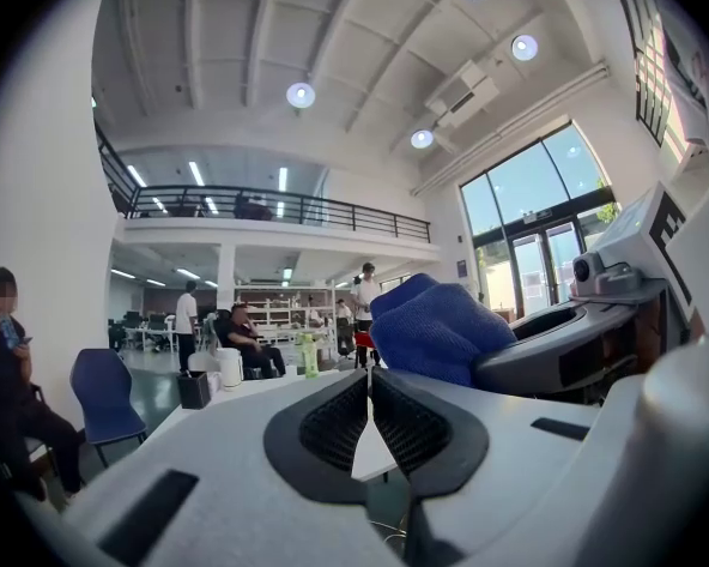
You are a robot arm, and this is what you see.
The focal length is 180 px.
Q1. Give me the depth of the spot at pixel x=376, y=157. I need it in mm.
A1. 4781 millimetres.

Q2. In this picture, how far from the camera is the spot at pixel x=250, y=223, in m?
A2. 3.100 metres.

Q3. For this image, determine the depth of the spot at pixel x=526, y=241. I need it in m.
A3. 2.990 metres.

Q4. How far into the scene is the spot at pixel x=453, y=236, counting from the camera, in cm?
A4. 455.8 centimetres.

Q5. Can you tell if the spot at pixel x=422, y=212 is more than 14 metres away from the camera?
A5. No.

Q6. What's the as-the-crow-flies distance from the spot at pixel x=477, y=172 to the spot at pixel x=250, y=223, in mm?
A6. 5721 millimetres.

